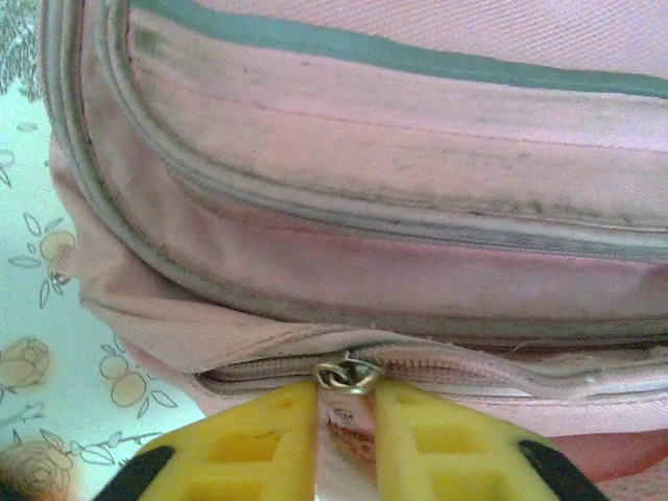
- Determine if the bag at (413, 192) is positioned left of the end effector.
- no
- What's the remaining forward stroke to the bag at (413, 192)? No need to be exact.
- about 0.03 metres
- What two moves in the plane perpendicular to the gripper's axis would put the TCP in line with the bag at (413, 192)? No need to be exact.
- 0.02 metres right and 0.04 metres up
